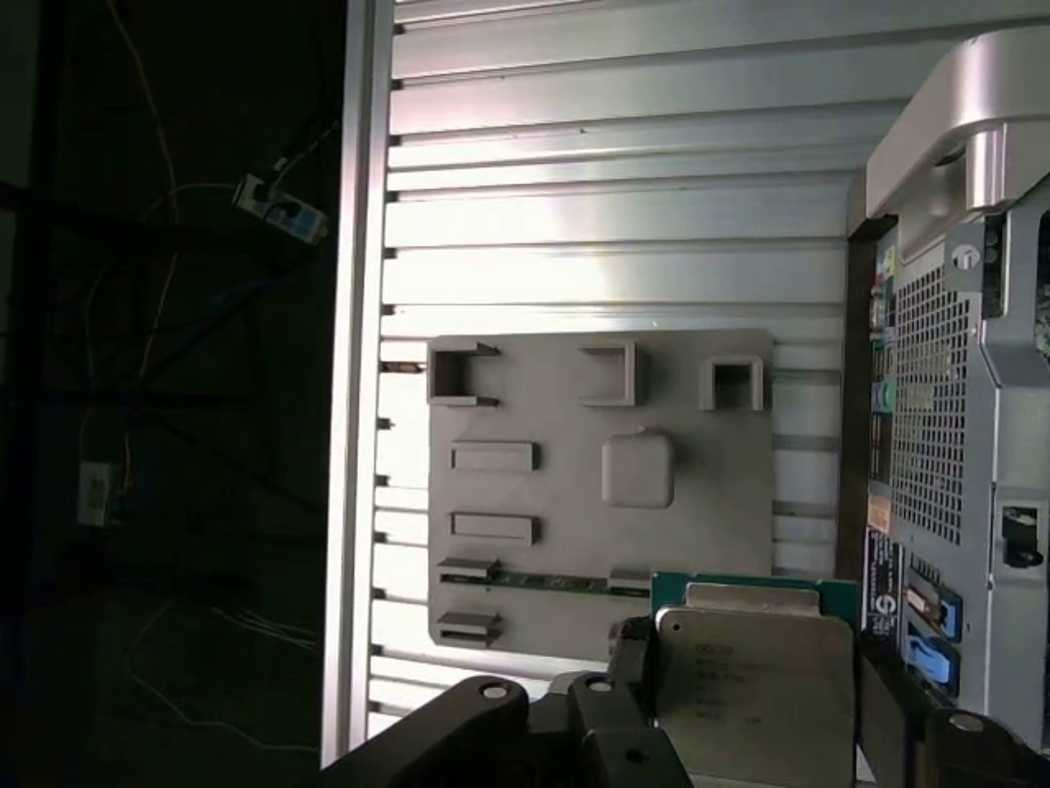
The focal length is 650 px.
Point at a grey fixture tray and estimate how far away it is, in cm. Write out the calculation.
Location: (542, 396)
Edges: (427, 502), (773, 502)
Size in the image = 773 - 427 = 346 px
Actual size ~ 21.5 cm
Depth = focal length * actual size / size in the image = 650 * 21.5 / 346 = 40.4 cm
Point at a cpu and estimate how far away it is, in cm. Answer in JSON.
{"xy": [755, 698], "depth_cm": 12.6}
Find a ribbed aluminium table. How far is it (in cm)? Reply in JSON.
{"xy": [624, 197], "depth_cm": 40.7}
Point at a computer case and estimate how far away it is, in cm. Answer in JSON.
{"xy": [960, 412], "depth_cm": 23.9}
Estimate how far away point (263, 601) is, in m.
1.298
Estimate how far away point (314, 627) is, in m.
1.269
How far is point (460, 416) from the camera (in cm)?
42.6
